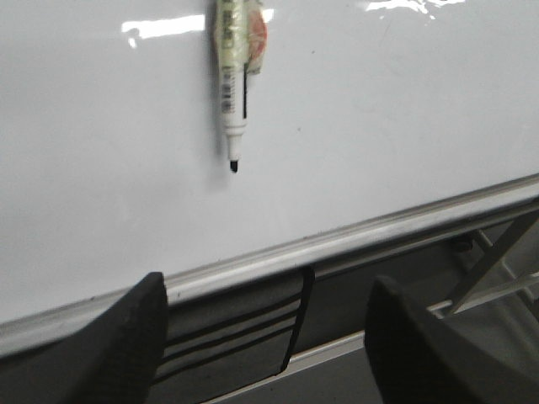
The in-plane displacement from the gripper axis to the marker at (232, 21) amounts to 1.6 centimetres left and 7.5 centimetres up.
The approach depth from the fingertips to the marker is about 12.5 centimetres.
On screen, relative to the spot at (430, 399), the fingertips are higher.
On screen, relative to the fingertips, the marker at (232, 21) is higher.
